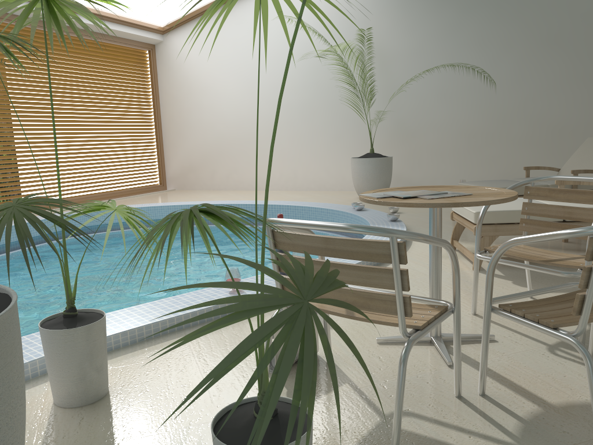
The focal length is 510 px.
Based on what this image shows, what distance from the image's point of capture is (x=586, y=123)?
7596 mm

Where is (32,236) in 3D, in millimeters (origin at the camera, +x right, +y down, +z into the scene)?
(-3408, 176, 6635)

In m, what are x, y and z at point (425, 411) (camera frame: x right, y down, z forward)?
(0.47, 0.69, 1.86)

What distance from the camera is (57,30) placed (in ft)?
7.66

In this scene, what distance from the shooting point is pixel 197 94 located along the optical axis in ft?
34.0

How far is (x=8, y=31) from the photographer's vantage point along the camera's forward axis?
7908mm

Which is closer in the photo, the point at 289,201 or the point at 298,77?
the point at 289,201

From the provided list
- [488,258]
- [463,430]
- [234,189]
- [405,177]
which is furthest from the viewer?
[234,189]

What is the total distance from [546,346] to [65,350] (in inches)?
81.7

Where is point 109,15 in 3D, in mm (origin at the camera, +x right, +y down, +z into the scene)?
(-3280, -3625, 9018)

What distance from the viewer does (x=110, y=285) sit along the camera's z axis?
15.3ft

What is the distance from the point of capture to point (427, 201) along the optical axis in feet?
6.81

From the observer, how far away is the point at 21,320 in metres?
3.82

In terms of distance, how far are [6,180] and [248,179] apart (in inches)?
165

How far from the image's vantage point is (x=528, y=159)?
315 inches

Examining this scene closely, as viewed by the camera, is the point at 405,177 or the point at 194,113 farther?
the point at 194,113

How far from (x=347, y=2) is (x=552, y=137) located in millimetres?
4030

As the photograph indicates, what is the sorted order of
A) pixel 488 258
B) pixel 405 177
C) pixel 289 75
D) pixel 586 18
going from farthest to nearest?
pixel 289 75 > pixel 405 177 > pixel 586 18 > pixel 488 258

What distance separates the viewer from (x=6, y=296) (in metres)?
1.30

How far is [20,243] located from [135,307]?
139 centimetres

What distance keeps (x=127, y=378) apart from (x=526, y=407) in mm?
1608

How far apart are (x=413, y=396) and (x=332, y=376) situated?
1.24 m

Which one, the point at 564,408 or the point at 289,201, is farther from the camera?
the point at 289,201
